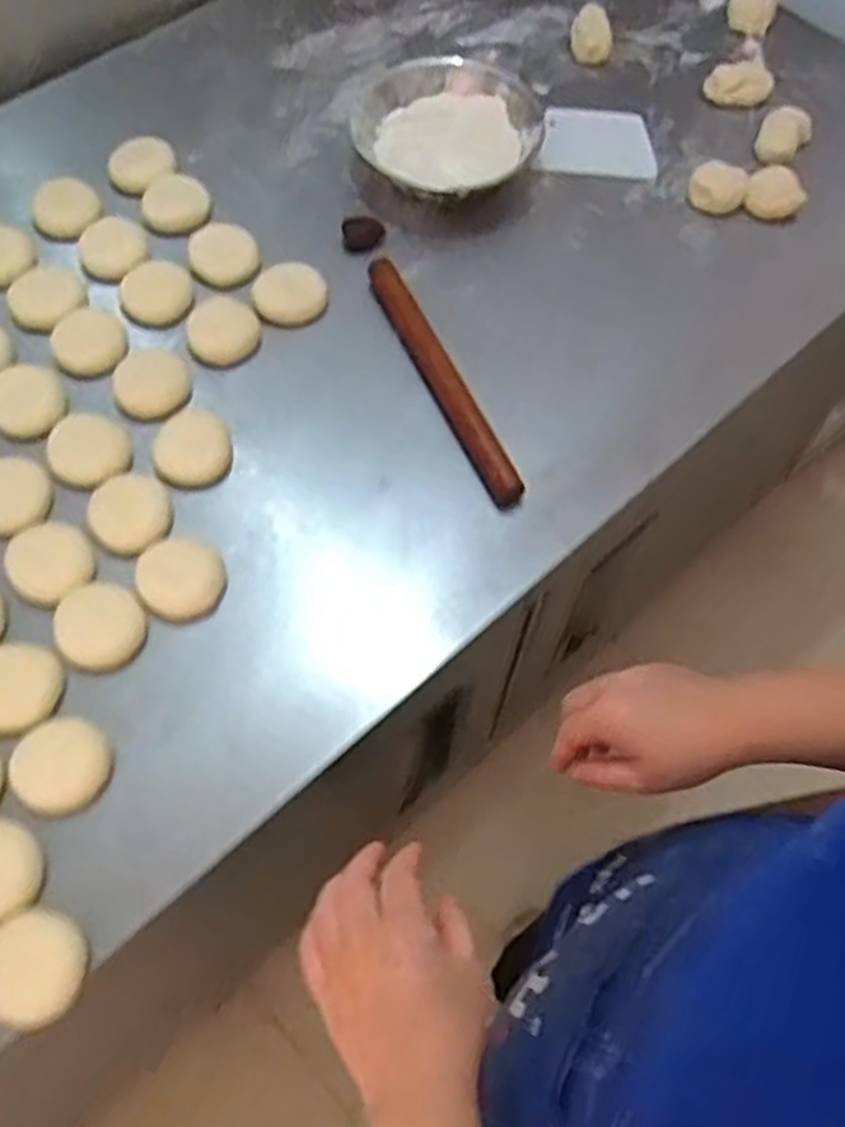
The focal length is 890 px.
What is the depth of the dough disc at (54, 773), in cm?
63.7
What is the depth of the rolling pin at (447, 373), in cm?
80.1
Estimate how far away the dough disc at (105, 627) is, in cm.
68.8
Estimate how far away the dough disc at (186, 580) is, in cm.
71.0
